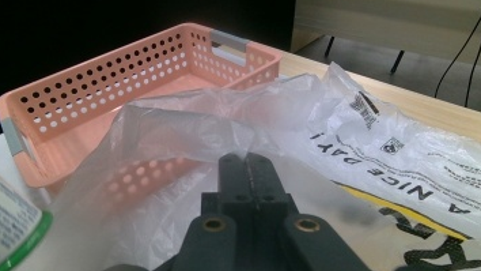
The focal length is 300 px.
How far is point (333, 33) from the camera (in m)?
1.51
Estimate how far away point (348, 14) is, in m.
1.40
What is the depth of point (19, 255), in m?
0.12
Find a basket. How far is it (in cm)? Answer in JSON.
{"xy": [56, 113], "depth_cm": 40.4}
